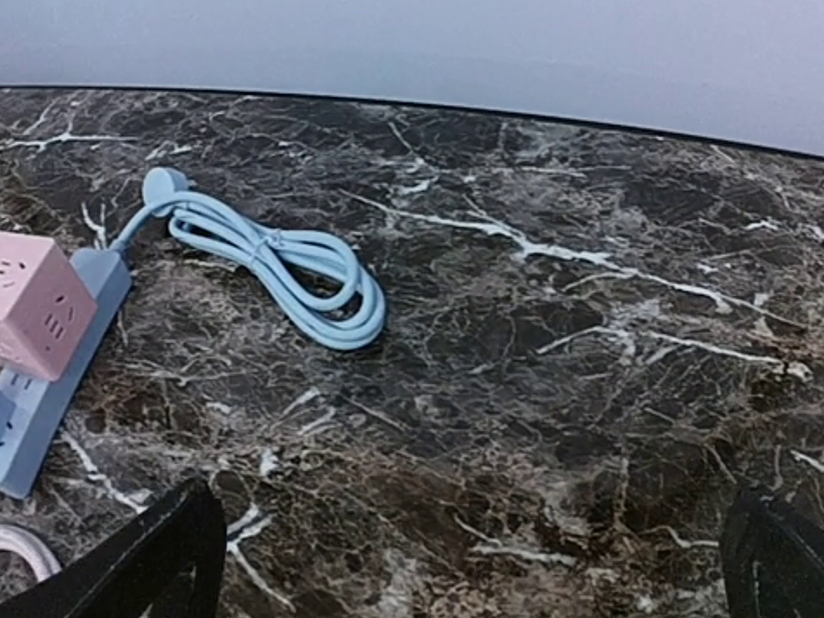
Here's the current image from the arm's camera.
The arm's lateral step to align the jaws with the pink cube is 9.3 inches to the left.
The lateral offset of the blue power strip at (2, 424) from the gripper fingertips is 10.4 inches to the left.
Along the tool axis, the blue power strip at (2, 424) sits beyond the tool tip by 4.3 inches.
The pink cube lies ahead of the gripper tips, along the gripper axis, by 5.6 inches.
